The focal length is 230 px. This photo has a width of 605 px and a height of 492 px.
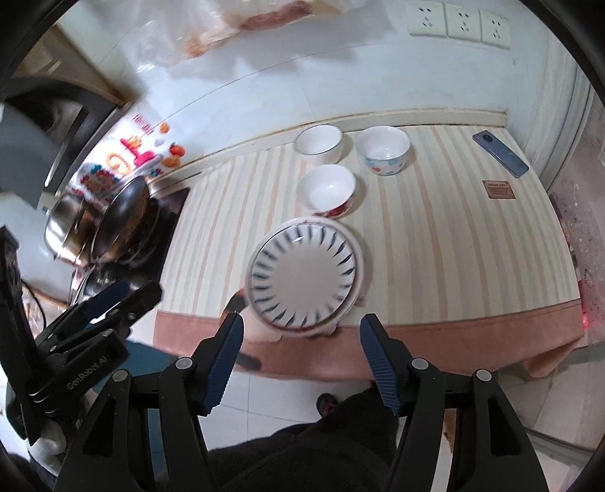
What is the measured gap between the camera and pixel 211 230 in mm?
515

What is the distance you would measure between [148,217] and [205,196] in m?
0.174

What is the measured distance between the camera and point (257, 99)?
0.445 m

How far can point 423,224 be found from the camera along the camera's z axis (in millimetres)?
345

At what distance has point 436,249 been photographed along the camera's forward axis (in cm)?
32.2

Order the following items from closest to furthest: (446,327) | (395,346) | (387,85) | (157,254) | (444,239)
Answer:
(395,346) < (446,327) < (444,239) < (387,85) < (157,254)

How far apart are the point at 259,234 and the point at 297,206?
93 mm

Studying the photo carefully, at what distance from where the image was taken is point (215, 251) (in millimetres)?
478

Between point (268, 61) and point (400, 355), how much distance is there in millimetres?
529

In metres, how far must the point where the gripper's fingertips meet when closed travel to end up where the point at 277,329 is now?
0.211

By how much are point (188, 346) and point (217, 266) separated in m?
0.177

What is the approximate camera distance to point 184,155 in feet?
1.990

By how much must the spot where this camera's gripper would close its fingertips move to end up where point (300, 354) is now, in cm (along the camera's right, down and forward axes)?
(-0.2, 11.3, 19.9)

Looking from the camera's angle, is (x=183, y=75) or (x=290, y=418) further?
(x=290, y=418)

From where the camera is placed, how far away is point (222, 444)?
91.1cm

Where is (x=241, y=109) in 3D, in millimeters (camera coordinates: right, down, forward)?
(-145, -356, 473)

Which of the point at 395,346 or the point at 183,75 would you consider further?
the point at 183,75

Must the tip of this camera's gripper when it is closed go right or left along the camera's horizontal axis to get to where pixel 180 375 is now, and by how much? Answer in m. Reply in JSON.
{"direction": "left", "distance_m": 0.042}

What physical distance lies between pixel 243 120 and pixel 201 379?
59.1 centimetres

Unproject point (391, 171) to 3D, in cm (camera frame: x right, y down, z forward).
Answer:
(17.2, -16.0, 39.5)

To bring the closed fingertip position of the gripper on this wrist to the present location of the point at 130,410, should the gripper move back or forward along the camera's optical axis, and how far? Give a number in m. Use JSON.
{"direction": "back", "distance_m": 0.084}

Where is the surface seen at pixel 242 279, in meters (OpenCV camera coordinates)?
(-0.109, 0.044, 0.422)

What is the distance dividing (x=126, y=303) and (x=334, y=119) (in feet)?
1.800

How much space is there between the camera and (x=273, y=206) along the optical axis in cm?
47.6

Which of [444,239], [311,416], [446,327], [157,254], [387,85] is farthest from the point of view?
[311,416]

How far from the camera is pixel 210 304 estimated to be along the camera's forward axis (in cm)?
42.4
